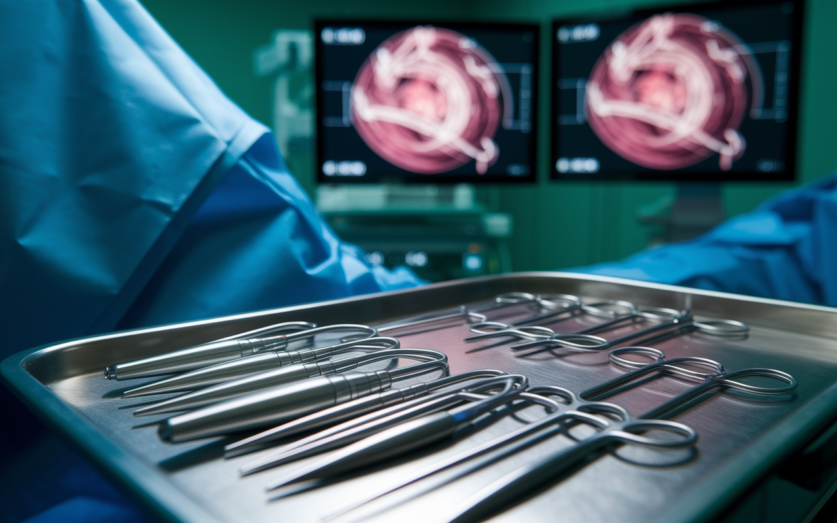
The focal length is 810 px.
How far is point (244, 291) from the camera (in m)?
0.94
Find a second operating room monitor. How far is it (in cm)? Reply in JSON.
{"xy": [426, 102], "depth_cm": 206.0}
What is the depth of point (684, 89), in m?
1.90
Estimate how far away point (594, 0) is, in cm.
286.4
